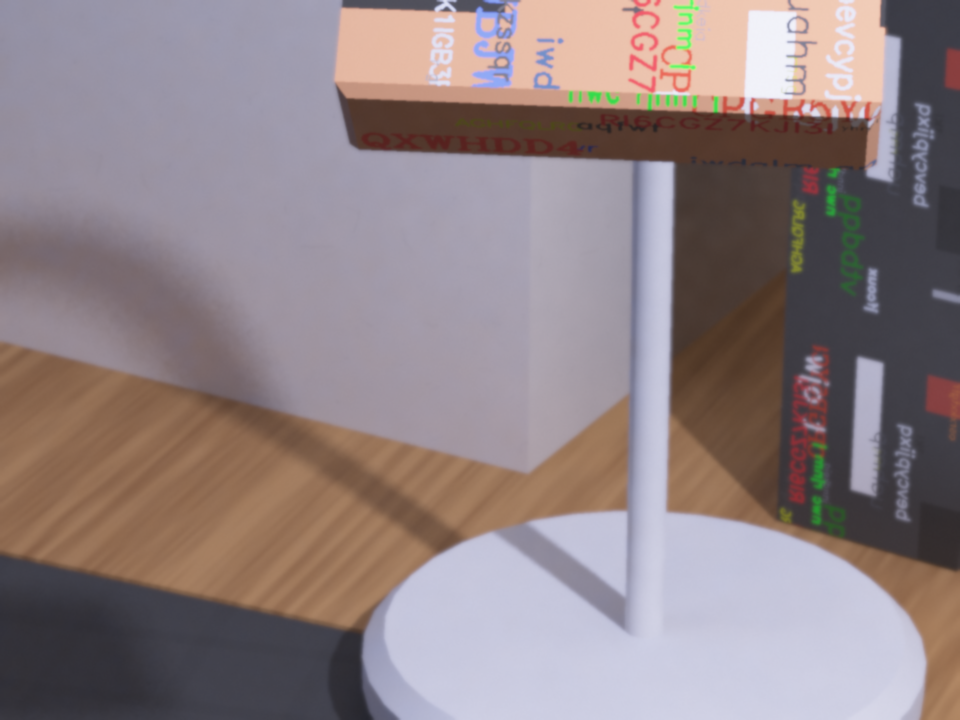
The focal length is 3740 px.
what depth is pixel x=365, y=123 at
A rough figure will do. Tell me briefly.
Approximately 25 inches.
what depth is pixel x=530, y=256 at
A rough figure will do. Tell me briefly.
Approximately 37 inches.
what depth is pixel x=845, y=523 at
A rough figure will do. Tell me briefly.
Approximately 37 inches.
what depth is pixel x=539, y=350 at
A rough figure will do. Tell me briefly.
Approximately 38 inches.
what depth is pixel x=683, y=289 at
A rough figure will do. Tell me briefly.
Approximately 41 inches.
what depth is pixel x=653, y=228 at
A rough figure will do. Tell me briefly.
Approximately 32 inches.
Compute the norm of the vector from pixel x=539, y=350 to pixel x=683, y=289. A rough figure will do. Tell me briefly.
About 3 inches, straight-line.
